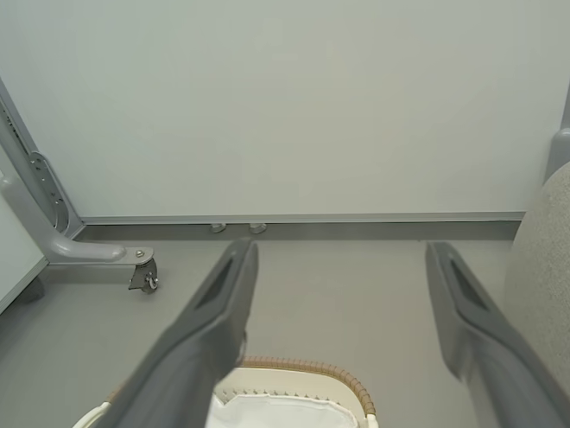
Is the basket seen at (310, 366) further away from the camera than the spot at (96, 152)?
no
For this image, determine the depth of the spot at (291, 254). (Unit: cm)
89 cm
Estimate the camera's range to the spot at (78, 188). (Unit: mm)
955 mm
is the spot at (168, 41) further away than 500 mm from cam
yes
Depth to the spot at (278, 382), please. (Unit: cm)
48 cm
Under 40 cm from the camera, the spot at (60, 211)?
no
